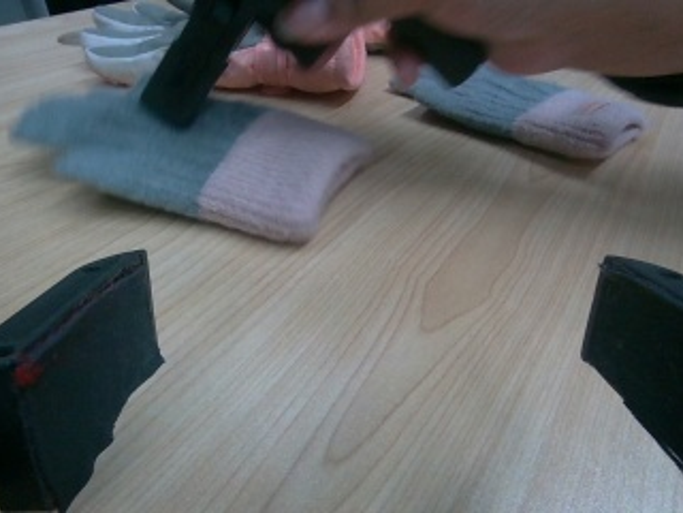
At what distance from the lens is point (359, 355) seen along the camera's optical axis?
0.511 feet

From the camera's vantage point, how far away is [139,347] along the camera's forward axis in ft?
0.286

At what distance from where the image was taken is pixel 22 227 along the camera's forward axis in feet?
0.642

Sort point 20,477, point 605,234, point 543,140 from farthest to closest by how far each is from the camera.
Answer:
point 543,140 → point 605,234 → point 20,477

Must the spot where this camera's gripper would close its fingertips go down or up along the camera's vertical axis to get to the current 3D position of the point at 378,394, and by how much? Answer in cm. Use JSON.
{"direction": "down", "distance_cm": 3.5}

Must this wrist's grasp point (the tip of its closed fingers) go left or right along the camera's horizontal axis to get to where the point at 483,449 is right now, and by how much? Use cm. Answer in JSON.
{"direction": "right", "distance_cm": 3.5}

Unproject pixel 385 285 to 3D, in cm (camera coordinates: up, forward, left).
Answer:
(-1.1, 18.2, -1.7)

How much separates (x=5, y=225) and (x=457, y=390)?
198 millimetres

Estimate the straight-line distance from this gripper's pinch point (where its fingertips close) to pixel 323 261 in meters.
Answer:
0.078

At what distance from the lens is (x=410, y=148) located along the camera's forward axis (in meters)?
0.269

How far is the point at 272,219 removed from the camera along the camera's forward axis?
0.195 m

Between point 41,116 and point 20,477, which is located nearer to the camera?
point 20,477

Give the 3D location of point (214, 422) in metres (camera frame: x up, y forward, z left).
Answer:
(-0.048, 0.134, 0.037)

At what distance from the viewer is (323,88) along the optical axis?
1.000ft

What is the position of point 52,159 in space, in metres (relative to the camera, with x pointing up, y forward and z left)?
(0.052, 0.240, 0.154)

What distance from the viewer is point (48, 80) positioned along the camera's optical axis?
322 mm

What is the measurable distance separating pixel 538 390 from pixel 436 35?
147 millimetres

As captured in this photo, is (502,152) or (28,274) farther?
(502,152)

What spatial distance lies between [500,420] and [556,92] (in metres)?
0.240

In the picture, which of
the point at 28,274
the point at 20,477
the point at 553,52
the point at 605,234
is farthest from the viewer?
the point at 605,234

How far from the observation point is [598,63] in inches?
7.81

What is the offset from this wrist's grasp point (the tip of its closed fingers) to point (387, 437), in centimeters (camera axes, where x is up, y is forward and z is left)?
(-4.5, 2.1, -0.7)

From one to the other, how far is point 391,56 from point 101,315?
18.3cm

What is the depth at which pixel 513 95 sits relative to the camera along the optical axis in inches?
11.81

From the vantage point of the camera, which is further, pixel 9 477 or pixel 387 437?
pixel 387 437

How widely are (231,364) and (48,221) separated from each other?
0.119m
